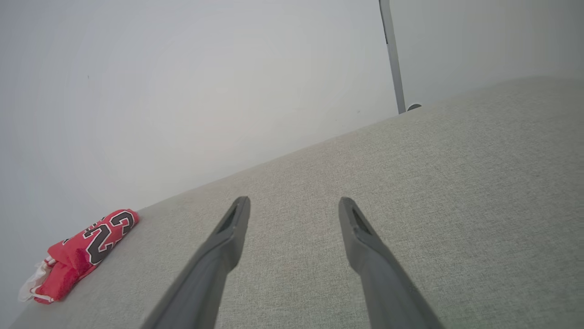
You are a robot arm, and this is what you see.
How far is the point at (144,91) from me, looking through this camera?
24.7 inches
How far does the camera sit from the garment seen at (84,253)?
14.9 inches
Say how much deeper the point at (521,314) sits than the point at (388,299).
2.6 inches
